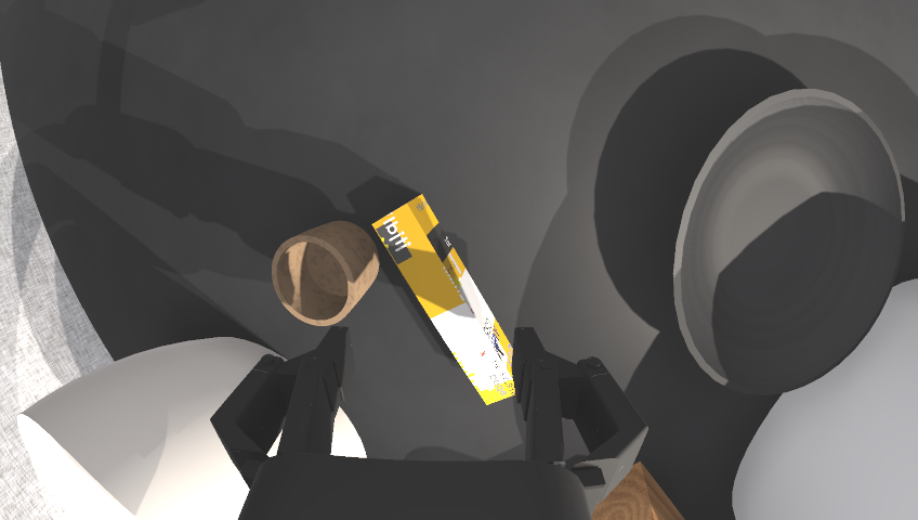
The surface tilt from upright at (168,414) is 8 deg.
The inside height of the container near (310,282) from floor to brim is 2.5 cm.
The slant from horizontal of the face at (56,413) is 89 deg.
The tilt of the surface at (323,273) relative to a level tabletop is 0 deg.
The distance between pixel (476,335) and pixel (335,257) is 7.4 cm.
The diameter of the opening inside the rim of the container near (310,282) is 3.5 cm.
